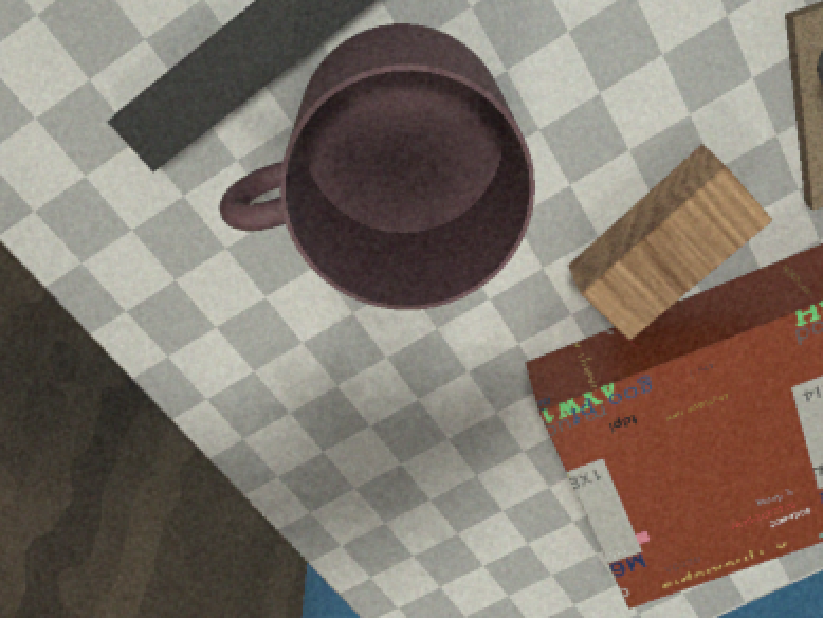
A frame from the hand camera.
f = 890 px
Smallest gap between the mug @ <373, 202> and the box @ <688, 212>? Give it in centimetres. 5
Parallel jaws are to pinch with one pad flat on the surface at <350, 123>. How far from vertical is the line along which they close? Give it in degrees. 0
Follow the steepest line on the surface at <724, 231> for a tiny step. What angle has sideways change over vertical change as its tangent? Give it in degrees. 90
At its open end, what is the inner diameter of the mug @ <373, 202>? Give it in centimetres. 9
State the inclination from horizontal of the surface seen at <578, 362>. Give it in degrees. 90
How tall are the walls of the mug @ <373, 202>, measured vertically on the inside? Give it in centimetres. 7
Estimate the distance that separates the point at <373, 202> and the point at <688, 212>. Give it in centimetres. 13
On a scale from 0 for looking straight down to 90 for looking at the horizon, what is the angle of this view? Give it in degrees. 27
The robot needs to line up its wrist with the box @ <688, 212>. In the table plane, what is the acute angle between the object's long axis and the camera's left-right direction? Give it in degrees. 46
